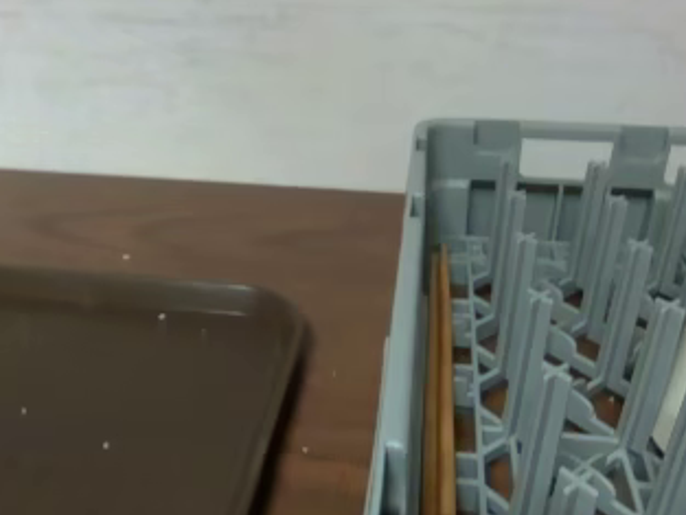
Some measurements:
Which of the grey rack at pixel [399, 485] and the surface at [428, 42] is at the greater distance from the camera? The surface at [428, 42]
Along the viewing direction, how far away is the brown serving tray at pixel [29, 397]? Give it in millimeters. Around 370 millimeters
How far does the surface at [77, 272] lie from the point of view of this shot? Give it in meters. Around 0.468 meters
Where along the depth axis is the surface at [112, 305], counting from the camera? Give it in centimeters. Around 45.1 centimeters
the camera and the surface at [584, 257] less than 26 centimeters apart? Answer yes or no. No
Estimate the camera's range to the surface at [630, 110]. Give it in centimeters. Around 56.2 centimeters
